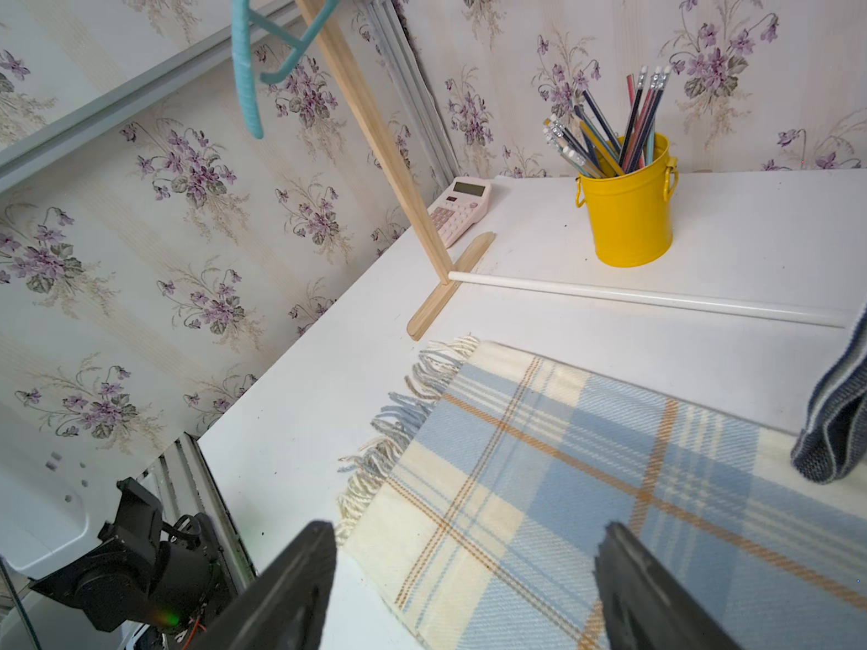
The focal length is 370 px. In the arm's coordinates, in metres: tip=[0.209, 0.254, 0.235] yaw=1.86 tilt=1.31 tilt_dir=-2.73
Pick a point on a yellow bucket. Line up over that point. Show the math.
Yellow bucket: at (628, 208)
Spot straight below the gripper: below the image
Offset right in the image: about 0.134 m
Offset up in the image: about 0.352 m
Image right, in the arm's axes = (cos(yaw), sin(yaw)) = (cos(1.86), sin(1.86)) = (-0.285, 0.958)
Image up, in the arm's axes = (-sin(yaw), cos(yaw)) = (-0.958, -0.285)
Move = offset right * image right + offset up * image up = 0.134 * (-0.285, 0.958) + 0.352 * (-0.958, -0.285) = (-0.375, 0.028) m
Goal = tip + move = (0.209, 0.254) + (-0.375, 0.028) = (-0.166, 0.282) m
Distance to move = sqrt((-0.375)^2 + 0.028^2) = 0.376 m
Lined up to begin with (within 0.02 m)? 0.376 >= 0.02, so no
